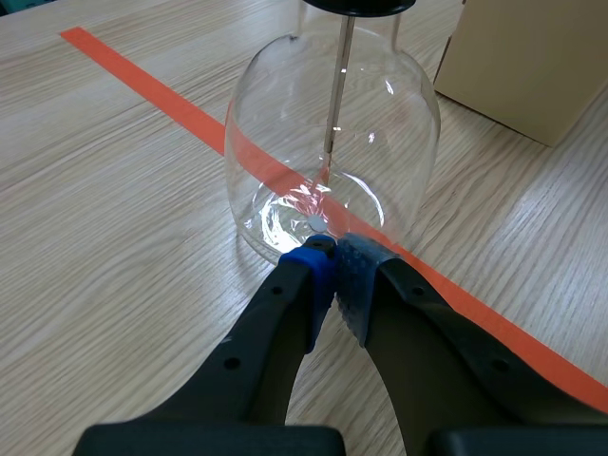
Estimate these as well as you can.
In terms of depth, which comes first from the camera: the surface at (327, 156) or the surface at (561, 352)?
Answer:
the surface at (327, 156)
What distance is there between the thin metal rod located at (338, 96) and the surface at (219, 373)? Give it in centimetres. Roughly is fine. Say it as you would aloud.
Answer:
ten centimetres
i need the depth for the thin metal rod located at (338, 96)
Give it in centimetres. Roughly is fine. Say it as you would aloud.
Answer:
twelve centimetres
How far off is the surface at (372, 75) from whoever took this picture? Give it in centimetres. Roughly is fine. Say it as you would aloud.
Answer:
twelve centimetres
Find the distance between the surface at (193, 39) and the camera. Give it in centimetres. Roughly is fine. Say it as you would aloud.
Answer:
thirty-two centimetres
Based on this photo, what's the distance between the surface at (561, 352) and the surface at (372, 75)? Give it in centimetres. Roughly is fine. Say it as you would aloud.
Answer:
fifteen centimetres
